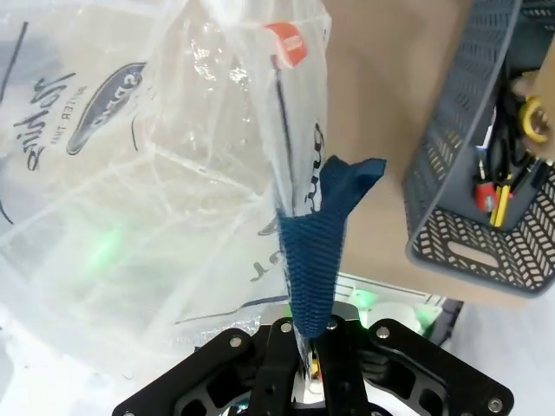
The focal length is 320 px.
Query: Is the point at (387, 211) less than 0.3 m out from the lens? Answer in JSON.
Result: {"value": false}
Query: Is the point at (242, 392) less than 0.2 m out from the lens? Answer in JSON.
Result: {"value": true}
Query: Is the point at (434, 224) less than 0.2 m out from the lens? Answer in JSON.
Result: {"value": false}
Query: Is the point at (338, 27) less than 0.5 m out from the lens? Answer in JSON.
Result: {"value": true}
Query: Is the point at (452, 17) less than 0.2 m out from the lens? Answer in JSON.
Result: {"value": false}
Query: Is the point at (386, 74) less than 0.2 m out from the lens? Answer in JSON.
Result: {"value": false}
